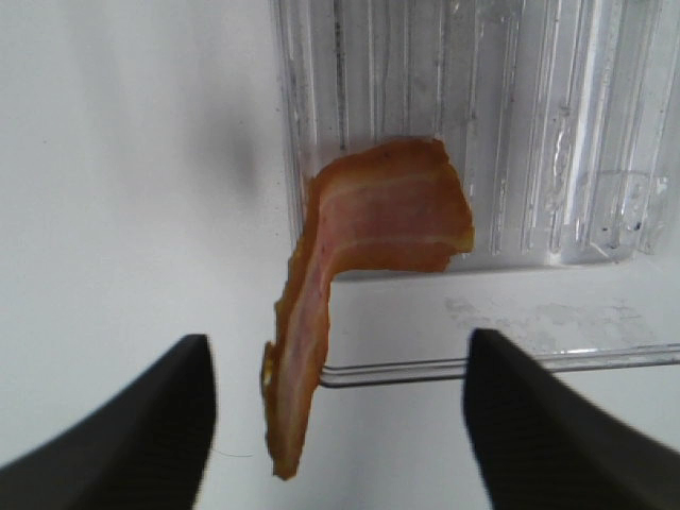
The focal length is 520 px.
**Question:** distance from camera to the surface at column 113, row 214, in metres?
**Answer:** Estimated at 0.181 m.

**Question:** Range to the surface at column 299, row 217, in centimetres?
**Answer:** Close to 18.6 cm.

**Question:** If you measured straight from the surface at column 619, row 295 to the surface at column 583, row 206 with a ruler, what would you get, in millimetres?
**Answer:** 34 mm

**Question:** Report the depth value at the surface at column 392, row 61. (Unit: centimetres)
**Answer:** About 16.7 cm from the camera.

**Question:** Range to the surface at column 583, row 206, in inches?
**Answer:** It's about 7.5 in away.

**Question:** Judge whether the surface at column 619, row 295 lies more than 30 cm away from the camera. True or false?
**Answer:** False

